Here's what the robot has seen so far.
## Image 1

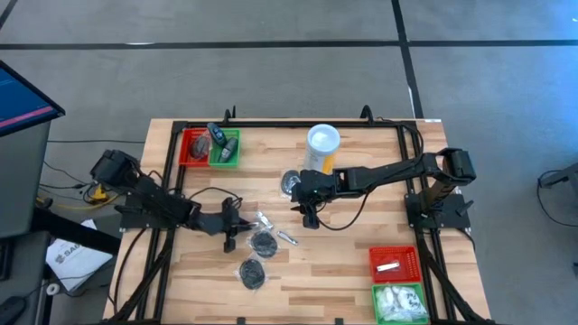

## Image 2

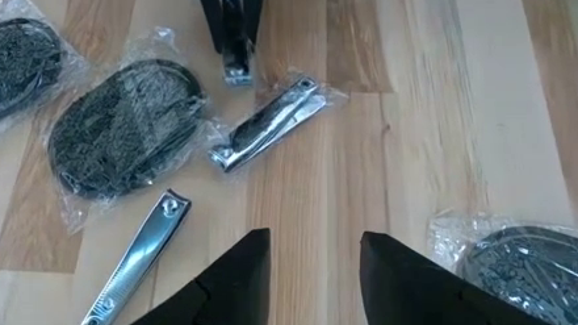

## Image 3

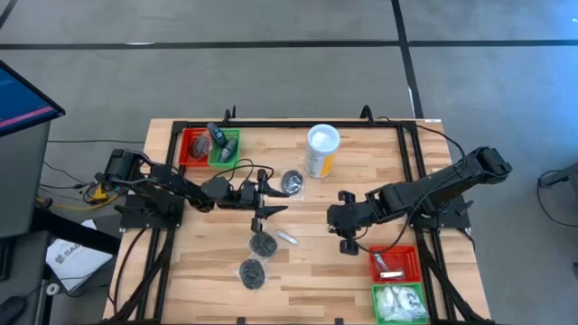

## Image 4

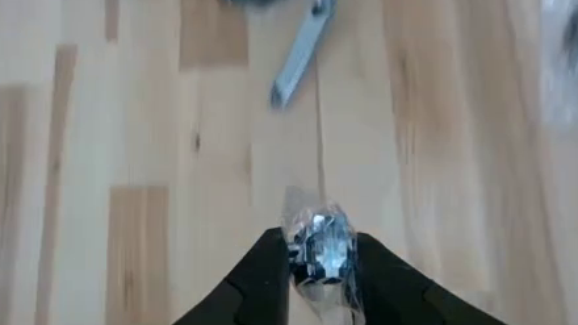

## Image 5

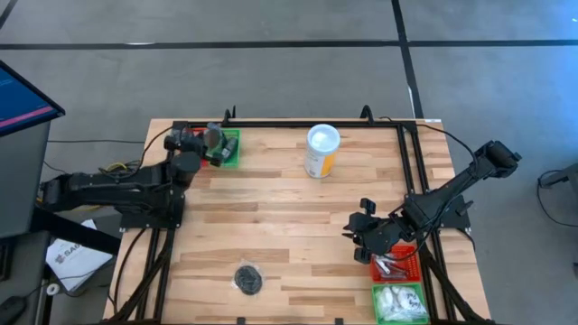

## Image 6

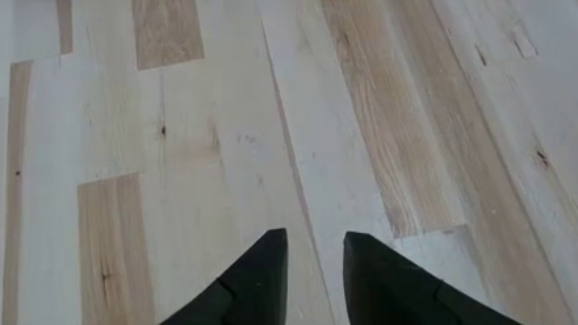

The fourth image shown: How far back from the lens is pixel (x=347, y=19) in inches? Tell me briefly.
Close to 11.0 inches.
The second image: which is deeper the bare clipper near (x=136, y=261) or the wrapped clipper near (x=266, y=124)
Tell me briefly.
That would be the wrapped clipper.
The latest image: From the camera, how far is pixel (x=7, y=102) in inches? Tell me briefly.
Pixel (x=7, y=102) sits about 11.0 inches away.
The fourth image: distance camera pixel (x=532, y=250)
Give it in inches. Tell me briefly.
Roughly 9.4 inches.
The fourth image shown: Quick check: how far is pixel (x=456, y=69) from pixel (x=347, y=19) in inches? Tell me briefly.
3.0 inches
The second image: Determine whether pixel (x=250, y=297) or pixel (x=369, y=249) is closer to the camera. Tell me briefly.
Pixel (x=250, y=297) sits closer.
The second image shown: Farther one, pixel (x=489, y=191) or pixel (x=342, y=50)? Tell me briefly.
Pixel (x=342, y=50) is further.
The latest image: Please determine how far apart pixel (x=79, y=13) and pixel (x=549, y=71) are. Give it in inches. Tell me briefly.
~13.0 inches
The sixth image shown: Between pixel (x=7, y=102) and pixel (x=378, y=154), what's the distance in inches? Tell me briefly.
Around 9.7 inches.
